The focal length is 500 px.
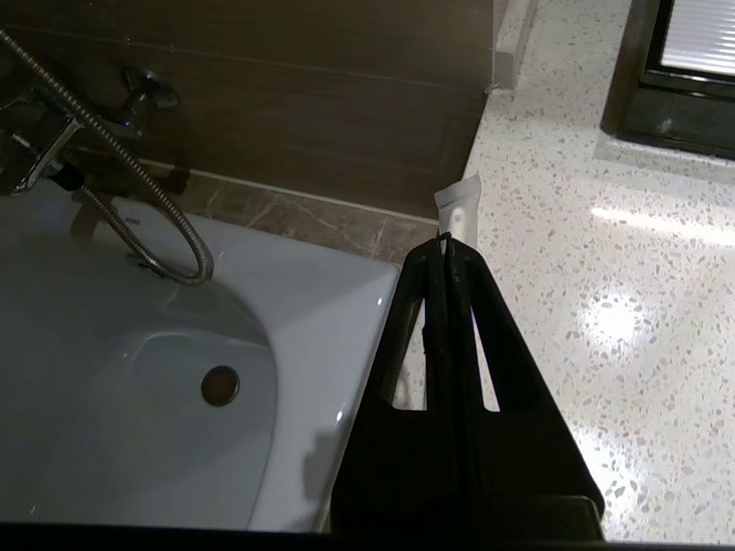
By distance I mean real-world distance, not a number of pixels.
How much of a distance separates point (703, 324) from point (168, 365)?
39.27 inches

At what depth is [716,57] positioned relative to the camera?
0.287 metres

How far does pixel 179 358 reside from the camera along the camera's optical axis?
1062 millimetres

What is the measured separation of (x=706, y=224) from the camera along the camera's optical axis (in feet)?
1.034

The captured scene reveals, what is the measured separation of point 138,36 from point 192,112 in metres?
0.107

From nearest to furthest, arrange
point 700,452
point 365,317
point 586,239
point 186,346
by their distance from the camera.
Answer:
point 700,452, point 586,239, point 365,317, point 186,346

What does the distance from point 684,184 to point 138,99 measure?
0.525m

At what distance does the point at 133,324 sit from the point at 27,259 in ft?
0.744

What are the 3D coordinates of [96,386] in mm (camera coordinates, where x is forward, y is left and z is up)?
(1010, 532, -218)

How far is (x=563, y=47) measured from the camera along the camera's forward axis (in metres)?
0.392

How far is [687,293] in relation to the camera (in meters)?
0.302

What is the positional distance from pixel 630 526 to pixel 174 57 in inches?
21.10

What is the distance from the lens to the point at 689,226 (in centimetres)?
31.7

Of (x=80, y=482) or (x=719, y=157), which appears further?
(x=80, y=482)

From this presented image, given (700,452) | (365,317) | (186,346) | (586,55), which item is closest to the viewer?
(700,452)

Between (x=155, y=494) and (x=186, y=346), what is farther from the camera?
(x=186, y=346)

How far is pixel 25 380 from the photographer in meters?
0.885

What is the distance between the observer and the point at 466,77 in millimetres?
384

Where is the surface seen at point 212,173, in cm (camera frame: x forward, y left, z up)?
(72.8, 22.0, 14.6)

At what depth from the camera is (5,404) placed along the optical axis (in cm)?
86.7

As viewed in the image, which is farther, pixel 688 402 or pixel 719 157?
pixel 719 157

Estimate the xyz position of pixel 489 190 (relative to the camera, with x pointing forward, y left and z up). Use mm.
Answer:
(357, -89, 61)

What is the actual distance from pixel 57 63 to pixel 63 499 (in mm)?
812
